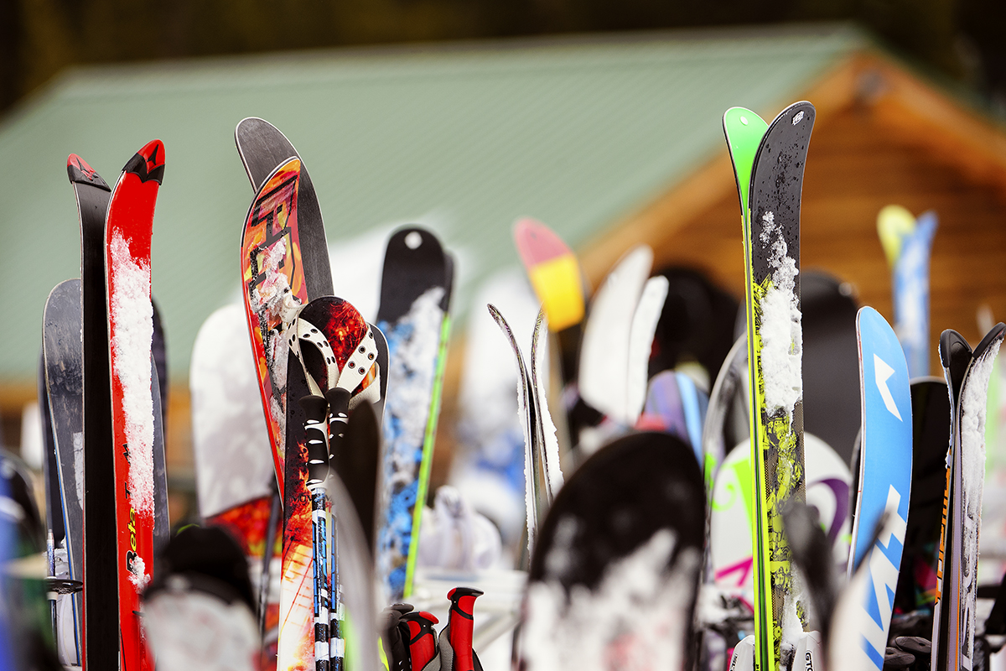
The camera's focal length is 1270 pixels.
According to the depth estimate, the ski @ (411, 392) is two hundred seventy centimetres from the camera.
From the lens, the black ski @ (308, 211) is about two hundred twenty-eight centimetres away.
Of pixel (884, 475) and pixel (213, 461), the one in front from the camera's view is pixel (884, 475).
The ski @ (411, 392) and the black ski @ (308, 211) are fifty-six centimetres apart.
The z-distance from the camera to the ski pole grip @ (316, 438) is one hundred ninety-six centimetres.
